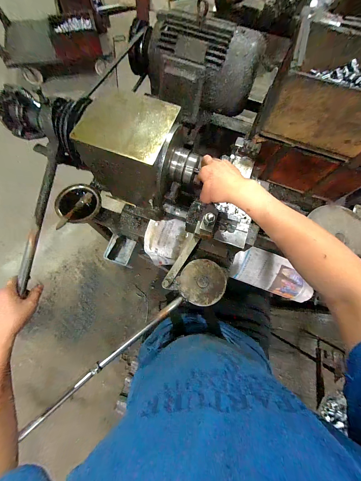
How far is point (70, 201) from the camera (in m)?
0.56
